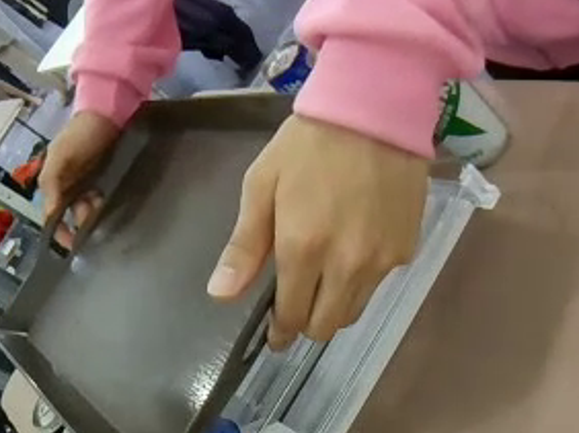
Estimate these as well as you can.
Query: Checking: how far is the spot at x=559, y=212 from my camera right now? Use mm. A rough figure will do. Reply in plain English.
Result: Somewhere near 551 mm.
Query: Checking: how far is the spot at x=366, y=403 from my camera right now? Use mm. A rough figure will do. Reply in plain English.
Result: Somewhere near 574 mm.
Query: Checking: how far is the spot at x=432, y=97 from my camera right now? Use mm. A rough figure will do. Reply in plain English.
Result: Somewhere near 419 mm.
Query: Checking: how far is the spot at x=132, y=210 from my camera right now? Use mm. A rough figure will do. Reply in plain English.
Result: Somewhere near 708 mm.
